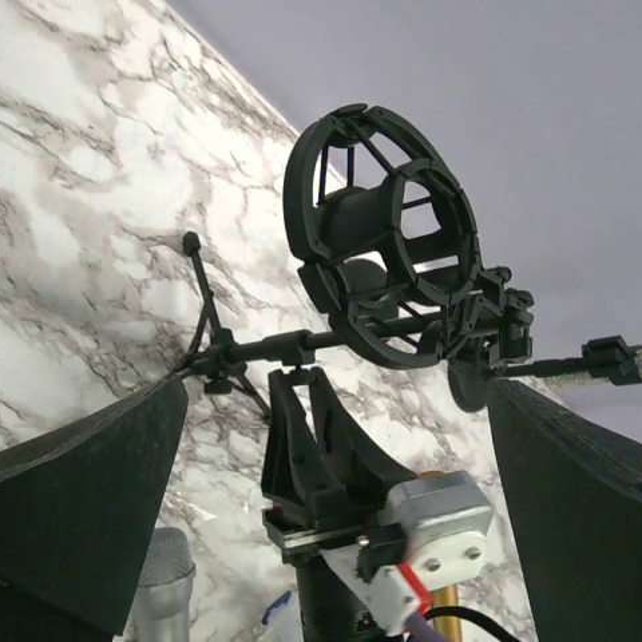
Could you tell me how far to the left or right the thin black tripod boom stand seen at 253,352 is from the fingers, in cm? Round it. Use signs: + is right. -7
If we only count the gripper's forward direction, how far is the thin black tripod boom stand seen at 253,352 from the fingertips, in cm? Round it. 14
